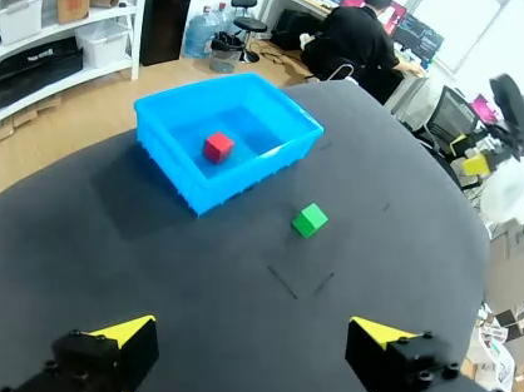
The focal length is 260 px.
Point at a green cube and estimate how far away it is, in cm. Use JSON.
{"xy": [310, 219], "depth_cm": 33.0}
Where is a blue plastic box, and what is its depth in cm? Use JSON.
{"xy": [271, 130], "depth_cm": 43.7}
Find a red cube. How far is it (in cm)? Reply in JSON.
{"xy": [218, 144], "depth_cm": 34.1}
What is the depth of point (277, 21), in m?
2.222
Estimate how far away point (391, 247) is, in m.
0.394
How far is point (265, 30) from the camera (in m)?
1.785
